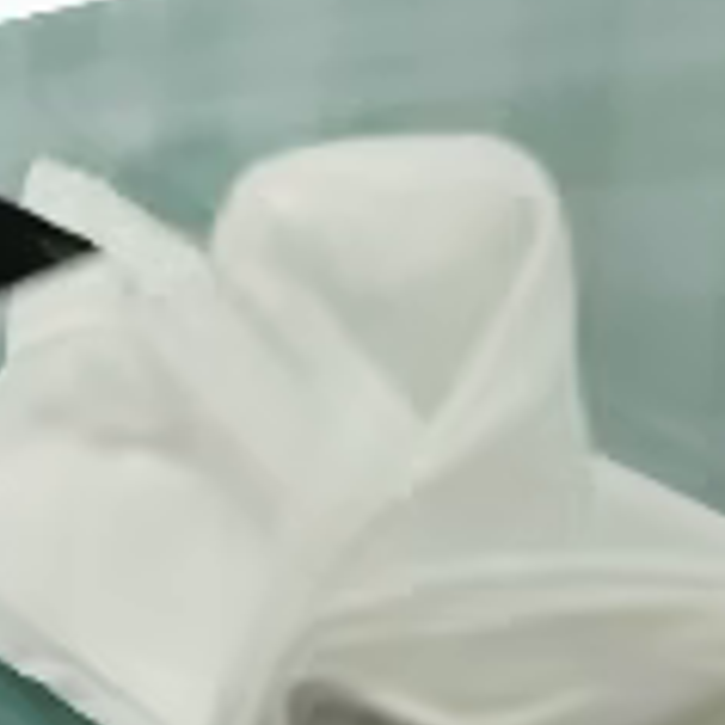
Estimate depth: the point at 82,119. 0.622 metres
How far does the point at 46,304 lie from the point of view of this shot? 0.584 metres
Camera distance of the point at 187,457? 0.526 metres
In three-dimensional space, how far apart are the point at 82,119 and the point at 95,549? 0.196 metres
